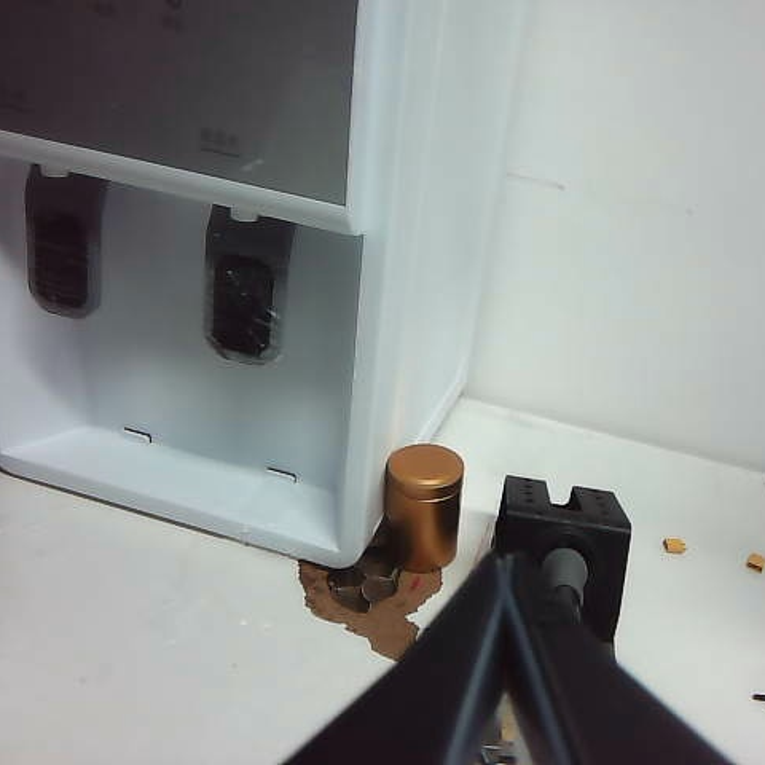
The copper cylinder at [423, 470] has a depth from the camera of 42 centimeters.
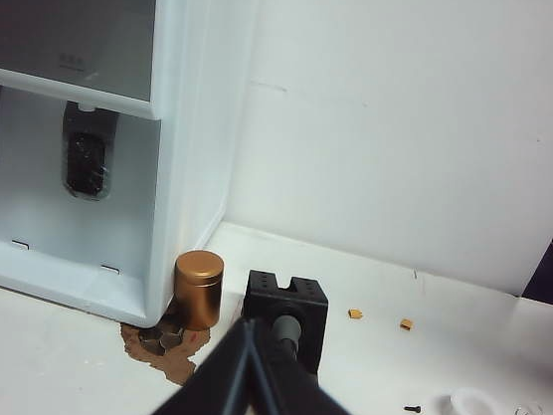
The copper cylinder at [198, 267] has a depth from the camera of 42 centimeters.
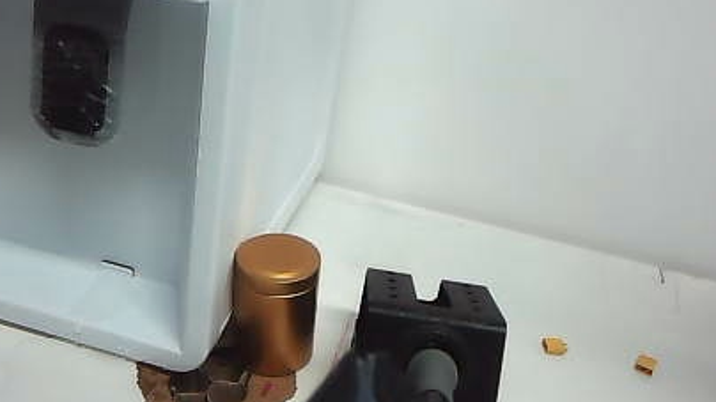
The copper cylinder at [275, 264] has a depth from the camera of 42 centimeters.
